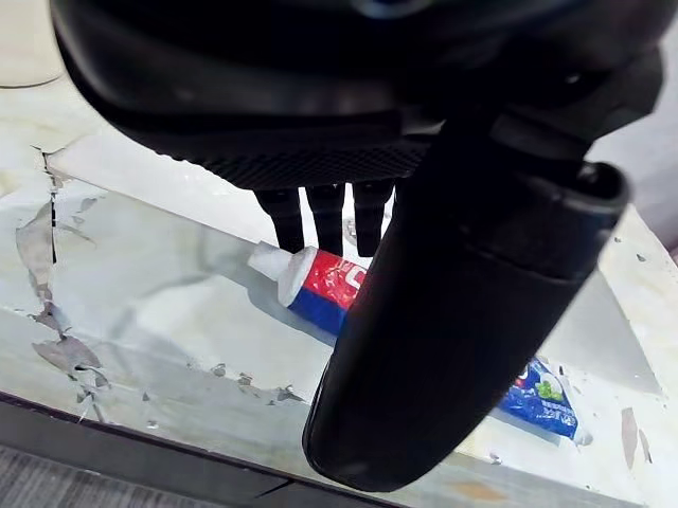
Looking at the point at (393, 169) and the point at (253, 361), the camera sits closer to the point at (393, 169).
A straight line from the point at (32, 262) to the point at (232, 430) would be 15.4 centimetres long.
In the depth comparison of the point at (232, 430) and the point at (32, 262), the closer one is the point at (32, 262).
